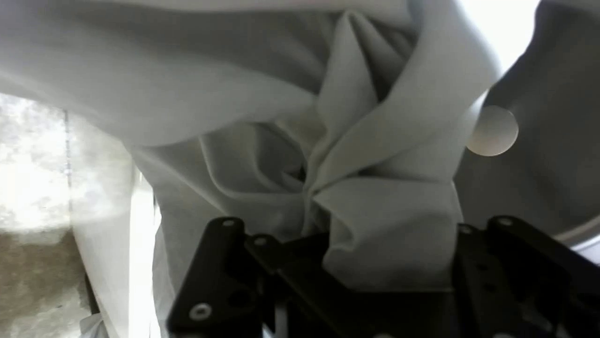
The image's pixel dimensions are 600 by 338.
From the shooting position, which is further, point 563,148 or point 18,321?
point 18,321

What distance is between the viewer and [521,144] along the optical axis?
21.14 inches

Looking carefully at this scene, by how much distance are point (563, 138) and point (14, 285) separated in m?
0.948

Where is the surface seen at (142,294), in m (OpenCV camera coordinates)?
(-0.173, 0.134, 0.373)

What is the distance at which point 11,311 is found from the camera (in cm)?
64.1

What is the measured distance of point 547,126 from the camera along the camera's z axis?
19.94 inches

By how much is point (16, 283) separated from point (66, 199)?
176 mm

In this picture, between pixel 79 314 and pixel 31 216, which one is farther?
pixel 79 314

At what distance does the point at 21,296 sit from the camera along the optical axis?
642mm

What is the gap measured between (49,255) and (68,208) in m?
0.098

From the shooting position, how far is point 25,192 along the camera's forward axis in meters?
0.592

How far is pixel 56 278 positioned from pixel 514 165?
85.6 centimetres

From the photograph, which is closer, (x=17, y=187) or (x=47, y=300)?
(x=17, y=187)

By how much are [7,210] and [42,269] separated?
0.449ft

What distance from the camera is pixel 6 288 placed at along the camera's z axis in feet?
2.038

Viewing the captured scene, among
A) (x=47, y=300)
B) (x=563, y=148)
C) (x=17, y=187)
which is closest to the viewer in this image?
(x=563, y=148)

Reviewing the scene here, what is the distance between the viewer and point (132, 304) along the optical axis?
38.7cm

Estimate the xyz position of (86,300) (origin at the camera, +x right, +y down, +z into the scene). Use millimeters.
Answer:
(-453, 272, 724)

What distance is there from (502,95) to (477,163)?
118 millimetres

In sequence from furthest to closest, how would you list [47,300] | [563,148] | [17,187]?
[47,300]
[17,187]
[563,148]

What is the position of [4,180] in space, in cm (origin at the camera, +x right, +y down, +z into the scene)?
(-48.9, 1.6, 56.7)

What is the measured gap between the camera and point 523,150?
0.536 m

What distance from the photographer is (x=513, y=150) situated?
54.7 cm
